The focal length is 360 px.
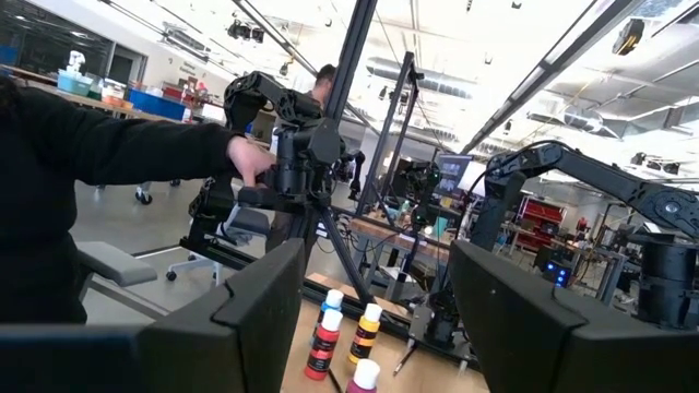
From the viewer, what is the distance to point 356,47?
2.478ft

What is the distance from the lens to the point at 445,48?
439.8 cm

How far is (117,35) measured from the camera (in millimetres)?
4746

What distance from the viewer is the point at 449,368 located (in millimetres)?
670

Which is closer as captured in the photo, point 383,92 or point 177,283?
point 177,283

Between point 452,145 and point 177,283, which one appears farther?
point 452,145

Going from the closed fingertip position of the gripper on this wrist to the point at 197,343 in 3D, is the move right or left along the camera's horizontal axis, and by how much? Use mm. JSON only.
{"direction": "left", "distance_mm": 30}

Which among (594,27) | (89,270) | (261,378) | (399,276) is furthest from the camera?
(399,276)

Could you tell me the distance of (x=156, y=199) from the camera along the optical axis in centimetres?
428.5

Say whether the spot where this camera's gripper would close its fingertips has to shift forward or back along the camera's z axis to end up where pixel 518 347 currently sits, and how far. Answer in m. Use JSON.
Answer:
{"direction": "back", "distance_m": 0.037}

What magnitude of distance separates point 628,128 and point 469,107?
2.046 metres

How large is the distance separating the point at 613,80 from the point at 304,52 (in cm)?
392.3

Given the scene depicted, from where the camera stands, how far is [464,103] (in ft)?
16.309

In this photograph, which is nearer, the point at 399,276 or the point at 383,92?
the point at 399,276

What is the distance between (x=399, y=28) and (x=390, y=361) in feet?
14.362

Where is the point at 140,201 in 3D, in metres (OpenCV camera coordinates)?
(-2.323, 0.082, 3.946)

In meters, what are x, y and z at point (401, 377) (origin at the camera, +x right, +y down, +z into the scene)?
(0.089, 0.307, 0.593)

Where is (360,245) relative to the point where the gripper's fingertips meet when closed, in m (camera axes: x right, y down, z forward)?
(0.064, 0.276, 1.945)

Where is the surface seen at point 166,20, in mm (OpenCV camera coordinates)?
(-2590, -2483, 5023)

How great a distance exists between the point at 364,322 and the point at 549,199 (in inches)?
199.78

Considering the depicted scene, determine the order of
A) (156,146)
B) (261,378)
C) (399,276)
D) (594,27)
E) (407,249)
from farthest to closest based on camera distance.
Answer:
(399,276) > (594,27) > (407,249) > (156,146) > (261,378)

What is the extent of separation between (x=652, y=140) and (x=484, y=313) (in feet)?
19.355

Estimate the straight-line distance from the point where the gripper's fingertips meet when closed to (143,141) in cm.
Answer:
53.4

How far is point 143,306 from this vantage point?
80.64 inches

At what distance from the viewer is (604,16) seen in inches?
79.99

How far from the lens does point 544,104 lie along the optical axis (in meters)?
4.863

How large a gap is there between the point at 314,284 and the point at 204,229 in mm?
296
